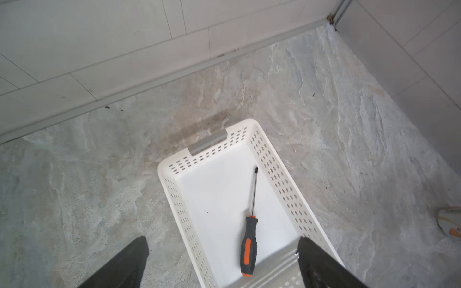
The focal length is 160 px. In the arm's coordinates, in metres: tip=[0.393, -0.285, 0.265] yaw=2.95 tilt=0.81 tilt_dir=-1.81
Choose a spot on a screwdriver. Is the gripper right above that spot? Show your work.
Screwdriver: pixel (248, 249)
Going straight down, the gripper lands at: (217, 219)
Gap right in the image ≈ 0.061 m
Gap up in the image ≈ -0.050 m
Image right, in the arm's axes = (cos(yaw), sin(yaw)) = (cos(2.95), sin(2.95)) = (-0.982, 0.190)
Image up, in the arm's axes = (-sin(yaw), cos(yaw)) = (-0.190, -0.982)
Move = gap right × image right + gap up × image up = 0.061 × (-0.982, 0.190) + (-0.050) × (-0.190, -0.982) = (-0.050, 0.061) m
Target = tip + move = (0.393, -0.285) + (-0.050, 0.061) = (0.343, -0.224) m
Distance to move = √((-0.050)² + 0.061²) = 0.079 m
Lined up (within 0.02 m)? 0.079 ≥ 0.02, so no
